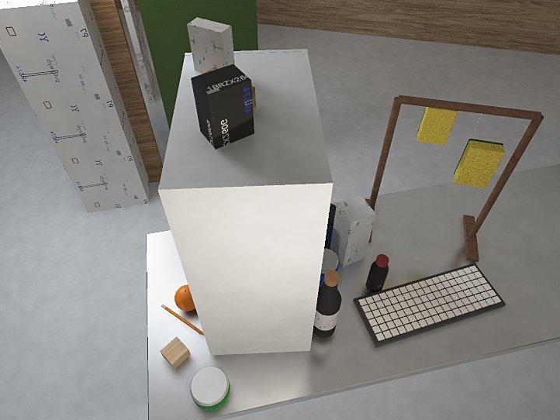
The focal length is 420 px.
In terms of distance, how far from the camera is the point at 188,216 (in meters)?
0.59

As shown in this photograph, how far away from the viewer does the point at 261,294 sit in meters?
0.77

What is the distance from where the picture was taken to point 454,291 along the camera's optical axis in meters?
1.07

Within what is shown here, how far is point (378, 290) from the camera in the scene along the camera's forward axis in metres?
1.08

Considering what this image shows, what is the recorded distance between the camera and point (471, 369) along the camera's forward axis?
177.5 centimetres

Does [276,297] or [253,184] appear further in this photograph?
[276,297]

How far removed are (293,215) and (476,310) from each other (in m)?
0.68

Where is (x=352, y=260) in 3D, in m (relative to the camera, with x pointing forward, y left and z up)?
(1.137, -0.197, -0.138)

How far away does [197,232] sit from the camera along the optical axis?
0.62 m

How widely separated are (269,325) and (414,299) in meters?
0.41

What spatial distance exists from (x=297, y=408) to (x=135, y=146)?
153.4cm

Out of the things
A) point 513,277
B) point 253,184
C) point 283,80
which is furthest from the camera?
point 513,277

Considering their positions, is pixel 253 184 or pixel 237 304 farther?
pixel 237 304

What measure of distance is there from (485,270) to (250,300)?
0.70 metres

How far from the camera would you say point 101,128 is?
1.95 meters

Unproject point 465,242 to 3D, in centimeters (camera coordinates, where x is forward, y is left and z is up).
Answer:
(118.4, -52.5, -9.3)

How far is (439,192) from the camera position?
1.32m

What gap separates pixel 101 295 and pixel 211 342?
129.0 cm

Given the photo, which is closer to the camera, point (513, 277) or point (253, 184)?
point (253, 184)

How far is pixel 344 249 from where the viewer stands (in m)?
1.08

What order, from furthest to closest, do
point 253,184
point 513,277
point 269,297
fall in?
point 513,277, point 269,297, point 253,184

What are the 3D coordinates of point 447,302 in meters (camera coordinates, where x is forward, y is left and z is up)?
(1.053, -0.419, -0.233)

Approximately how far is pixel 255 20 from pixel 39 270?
161.9cm
